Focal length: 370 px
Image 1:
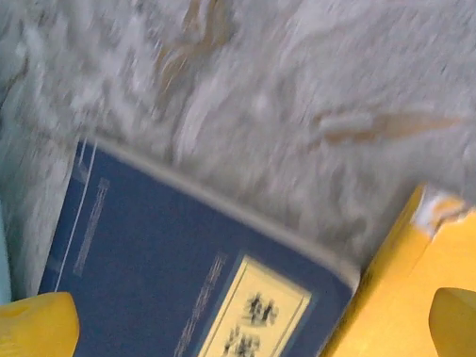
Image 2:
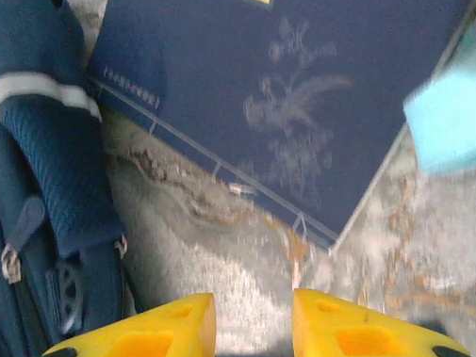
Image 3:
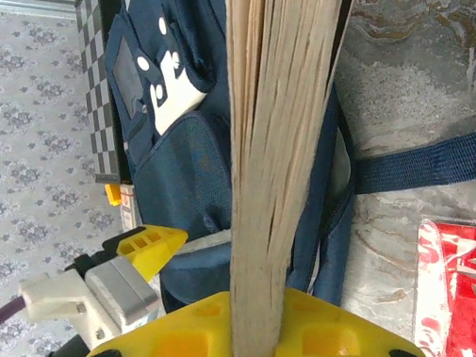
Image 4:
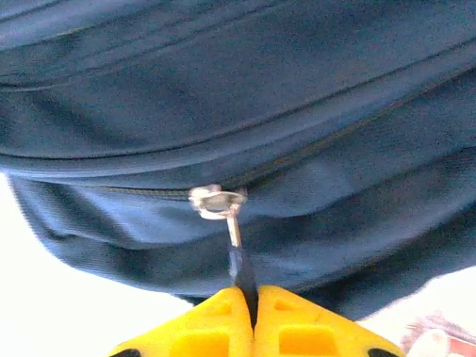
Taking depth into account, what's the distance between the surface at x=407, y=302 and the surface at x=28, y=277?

23.0 cm

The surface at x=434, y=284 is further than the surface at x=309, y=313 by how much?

11.1 cm

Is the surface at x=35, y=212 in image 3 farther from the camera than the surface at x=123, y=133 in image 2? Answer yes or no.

Yes

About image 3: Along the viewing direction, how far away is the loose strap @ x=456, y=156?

19.5 cm

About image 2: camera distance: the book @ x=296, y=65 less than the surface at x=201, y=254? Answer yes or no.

Yes

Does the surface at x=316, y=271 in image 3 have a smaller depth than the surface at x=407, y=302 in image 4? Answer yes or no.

No

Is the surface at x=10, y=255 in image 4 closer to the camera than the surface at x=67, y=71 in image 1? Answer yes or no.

No

